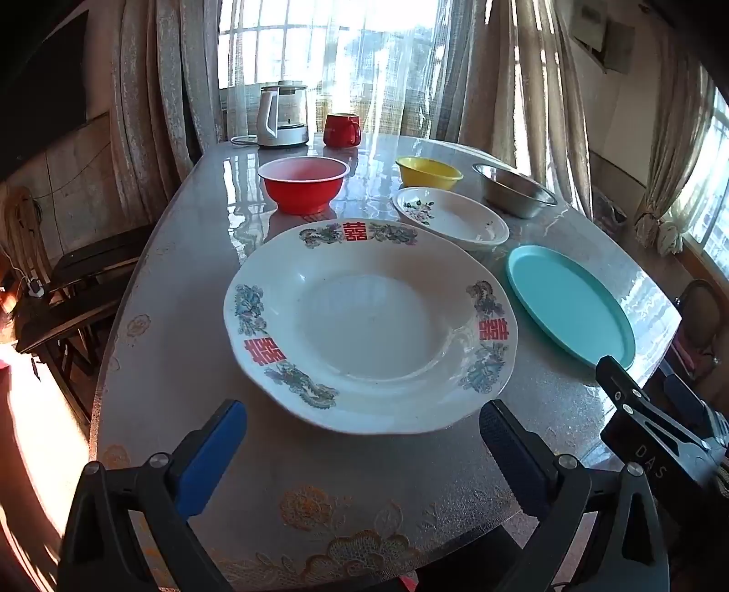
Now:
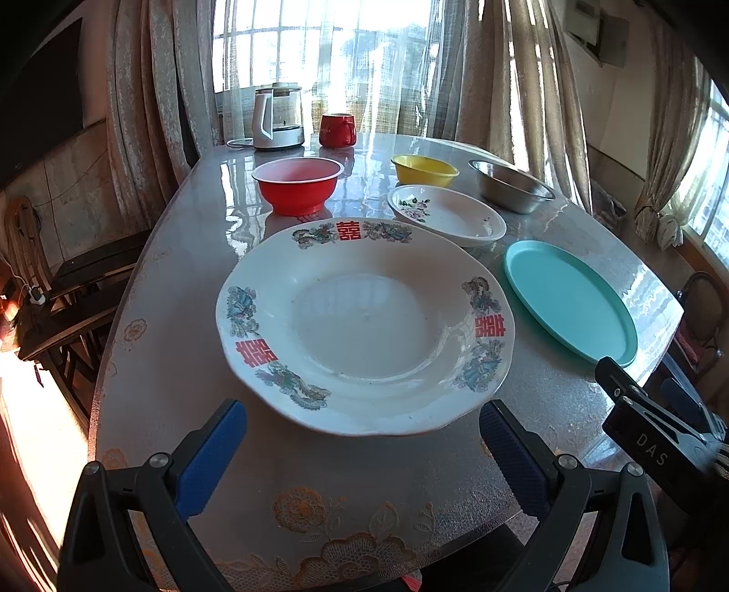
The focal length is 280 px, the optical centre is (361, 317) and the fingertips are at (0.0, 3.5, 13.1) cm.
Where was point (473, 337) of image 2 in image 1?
[476, 339]
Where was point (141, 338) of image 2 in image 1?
[144, 333]
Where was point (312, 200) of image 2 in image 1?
[318, 200]
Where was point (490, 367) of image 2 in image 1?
[493, 369]
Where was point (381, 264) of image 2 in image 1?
[387, 265]
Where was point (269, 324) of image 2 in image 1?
[276, 322]
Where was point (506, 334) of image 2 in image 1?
[509, 337]
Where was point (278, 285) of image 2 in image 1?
[285, 283]
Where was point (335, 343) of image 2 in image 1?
[341, 343]
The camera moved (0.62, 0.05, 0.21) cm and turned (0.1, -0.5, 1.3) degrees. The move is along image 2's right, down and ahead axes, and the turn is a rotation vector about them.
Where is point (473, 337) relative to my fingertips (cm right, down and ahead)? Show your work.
In image 1: (476, 339)
Lens distortion: small
With the camera's turn undone = (476, 339) rotated by (-0.1, 0.5, -1.3) degrees = (479, 337)
Shift in x = 479 − 473 = 6 px, too small to triangulate
Estimated depth ≈ 18.0 cm
Right of the camera ≈ 7.6 cm
Down from the camera ≈ 1.4 cm
Offset = (right, down, depth) − fingertips = (7.6, 1.4, 18.0) − (0.0, 3.5, 13.1) = (7.6, -2.1, 4.9) cm
Would the fingertips close on that exact spot? no
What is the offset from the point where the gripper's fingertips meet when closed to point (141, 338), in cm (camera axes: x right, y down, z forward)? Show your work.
In image 1: (144, 333)
Lens distortion: too large to triangulate
Estimated depth ≈ 17.4 cm
Right of the camera ≈ -17.8 cm
Down from the camera ≈ 1.7 cm
Offset = (right, down, depth) − fingertips = (-17.8, 1.7, 17.4) − (0.0, 3.5, 13.1) = (-17.8, -1.8, 4.3) cm
Would the fingertips close on that exact spot? no
